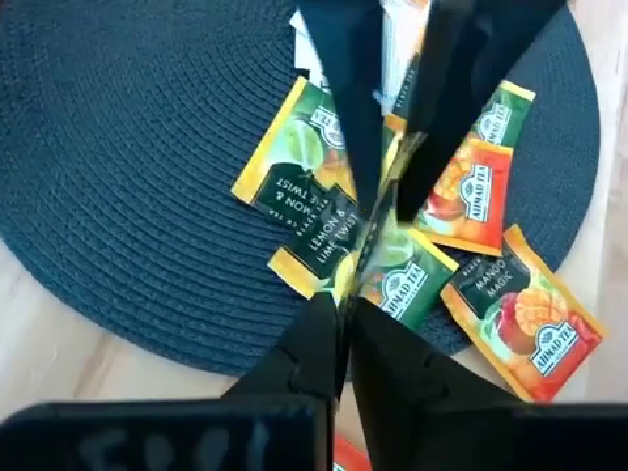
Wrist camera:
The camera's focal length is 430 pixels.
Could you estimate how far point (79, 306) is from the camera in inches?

Approx. 7.0 inches.

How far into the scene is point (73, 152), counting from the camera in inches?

Approx. 7.7 inches.

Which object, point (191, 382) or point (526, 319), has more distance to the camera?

Point (526, 319).

